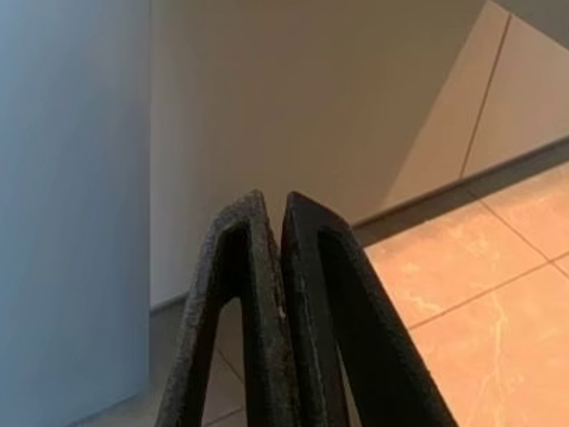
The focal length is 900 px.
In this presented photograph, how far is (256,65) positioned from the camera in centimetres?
114.4

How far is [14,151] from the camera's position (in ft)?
2.94

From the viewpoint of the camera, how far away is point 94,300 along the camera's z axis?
43.68 inches

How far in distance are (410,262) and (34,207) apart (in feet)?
2.68

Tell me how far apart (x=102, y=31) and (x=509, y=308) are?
3.075 feet

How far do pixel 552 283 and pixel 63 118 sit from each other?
1005 mm

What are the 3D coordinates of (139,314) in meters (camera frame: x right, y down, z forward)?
(-0.197, 0.133, 1.187)

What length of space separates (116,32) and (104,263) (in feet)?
1.02

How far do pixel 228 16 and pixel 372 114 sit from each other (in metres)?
0.36

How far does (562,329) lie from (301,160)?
0.55 m

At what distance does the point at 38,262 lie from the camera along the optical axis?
1011 mm

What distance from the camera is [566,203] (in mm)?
1771

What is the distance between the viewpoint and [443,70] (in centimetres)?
139.6

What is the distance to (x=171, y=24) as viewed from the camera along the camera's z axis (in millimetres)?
1009

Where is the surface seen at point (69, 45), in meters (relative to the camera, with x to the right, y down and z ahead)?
(-0.209, -0.160, 0.861)

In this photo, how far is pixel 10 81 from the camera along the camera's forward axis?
844mm

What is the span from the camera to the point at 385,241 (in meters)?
1.64

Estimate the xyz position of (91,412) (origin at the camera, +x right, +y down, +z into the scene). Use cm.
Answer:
(-27.8, 28.1, 125.8)
